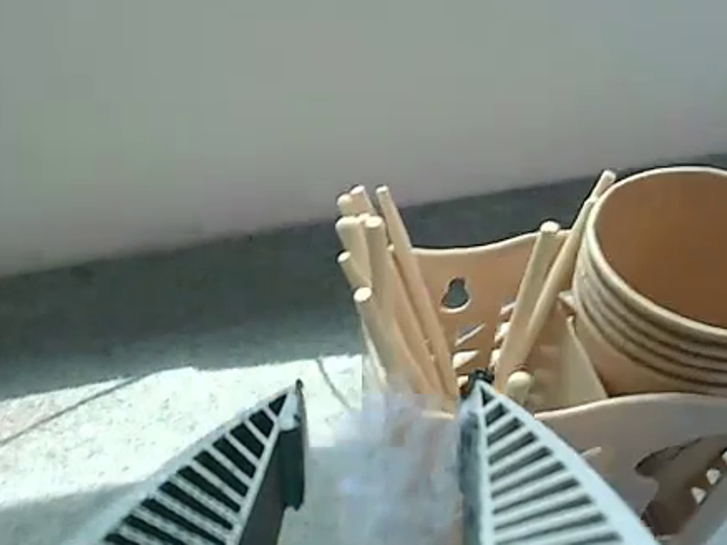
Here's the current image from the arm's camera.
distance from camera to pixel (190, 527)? 10 centimetres
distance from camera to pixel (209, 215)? 50 centimetres
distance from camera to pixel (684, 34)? 51 centimetres
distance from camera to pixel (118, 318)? 45 centimetres
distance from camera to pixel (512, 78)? 49 centimetres
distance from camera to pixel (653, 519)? 29 centimetres
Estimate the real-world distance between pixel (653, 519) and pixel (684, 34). 34 centimetres
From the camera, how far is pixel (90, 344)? 43 centimetres
